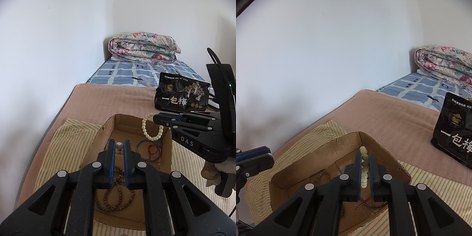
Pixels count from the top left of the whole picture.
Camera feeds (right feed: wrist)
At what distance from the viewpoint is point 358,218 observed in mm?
144

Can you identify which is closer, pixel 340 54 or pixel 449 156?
pixel 449 156

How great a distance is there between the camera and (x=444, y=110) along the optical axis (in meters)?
0.203

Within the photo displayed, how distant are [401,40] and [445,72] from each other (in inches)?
17.37

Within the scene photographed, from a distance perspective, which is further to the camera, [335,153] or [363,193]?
[335,153]

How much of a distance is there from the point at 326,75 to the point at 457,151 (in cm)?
50.2

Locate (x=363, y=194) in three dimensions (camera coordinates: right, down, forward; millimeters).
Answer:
(17, 151, 183)

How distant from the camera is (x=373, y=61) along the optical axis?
21.54 inches

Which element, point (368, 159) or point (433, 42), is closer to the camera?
point (368, 159)

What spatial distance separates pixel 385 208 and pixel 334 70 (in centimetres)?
46.8

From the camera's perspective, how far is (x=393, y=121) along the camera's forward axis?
1.176ft

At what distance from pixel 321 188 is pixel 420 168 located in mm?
233

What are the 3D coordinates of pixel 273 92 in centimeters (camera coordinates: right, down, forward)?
(-27.1, -9.2, 29.7)

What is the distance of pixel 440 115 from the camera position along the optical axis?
8.35 inches

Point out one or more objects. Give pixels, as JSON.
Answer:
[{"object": "cream bead bracelet", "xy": [364, 167]}]

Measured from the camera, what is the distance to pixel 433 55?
0.628 m

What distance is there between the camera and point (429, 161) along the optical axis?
8.36 inches

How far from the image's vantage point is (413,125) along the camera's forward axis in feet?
1.070
